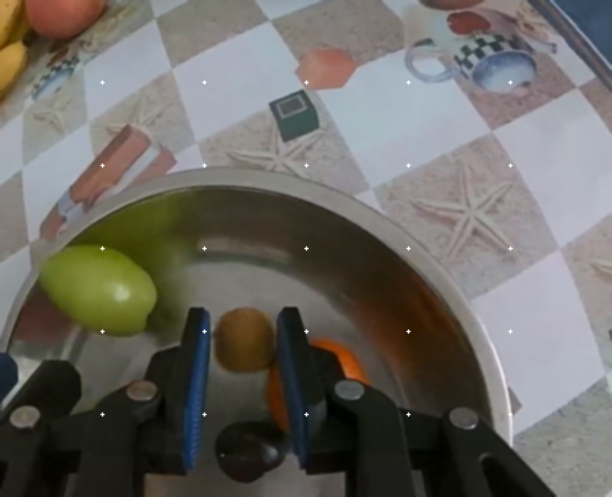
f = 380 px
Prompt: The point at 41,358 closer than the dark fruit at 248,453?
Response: no

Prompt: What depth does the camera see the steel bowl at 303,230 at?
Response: 15 centimeters

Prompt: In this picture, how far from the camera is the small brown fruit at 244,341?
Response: 13 centimeters

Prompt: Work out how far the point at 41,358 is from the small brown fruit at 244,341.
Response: 12 centimeters

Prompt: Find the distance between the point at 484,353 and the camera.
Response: 11 centimeters

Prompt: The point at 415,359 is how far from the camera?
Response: 14 centimeters

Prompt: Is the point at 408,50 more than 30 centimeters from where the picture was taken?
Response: no

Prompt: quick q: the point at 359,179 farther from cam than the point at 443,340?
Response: yes

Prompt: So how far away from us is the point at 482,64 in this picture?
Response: 17 centimeters

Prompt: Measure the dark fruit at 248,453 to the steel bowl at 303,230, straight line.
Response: 9 centimeters

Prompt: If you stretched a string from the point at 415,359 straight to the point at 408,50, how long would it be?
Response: 15 centimeters

